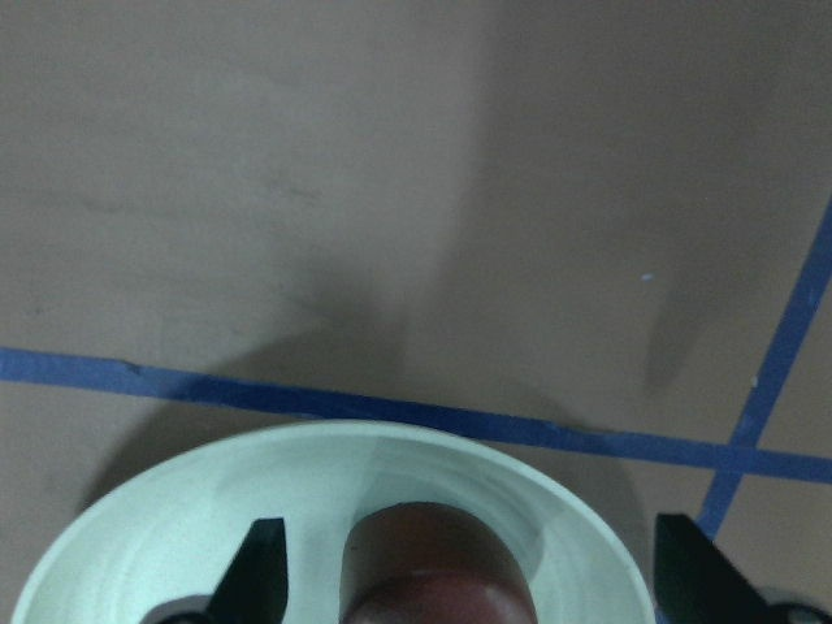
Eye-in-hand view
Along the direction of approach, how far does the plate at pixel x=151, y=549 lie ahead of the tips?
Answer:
1.0 inches
